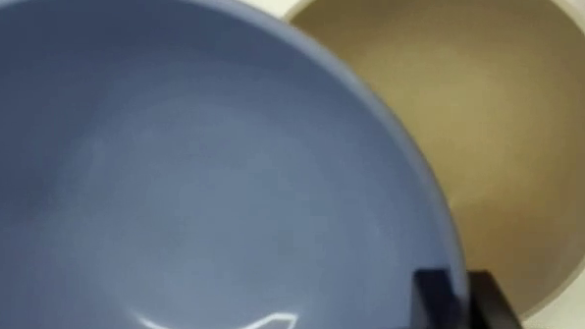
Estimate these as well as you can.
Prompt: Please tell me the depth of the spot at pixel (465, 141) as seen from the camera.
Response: 31.7 centimetres

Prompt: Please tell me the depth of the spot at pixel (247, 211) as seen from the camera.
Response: 22.8 centimetres

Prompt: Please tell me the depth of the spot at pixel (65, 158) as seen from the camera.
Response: 21.3 centimetres

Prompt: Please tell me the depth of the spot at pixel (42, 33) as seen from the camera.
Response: 17.2 centimetres

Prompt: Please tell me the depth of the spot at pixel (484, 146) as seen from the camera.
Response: 31.5 centimetres

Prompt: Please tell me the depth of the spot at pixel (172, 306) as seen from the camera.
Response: 23.4 centimetres

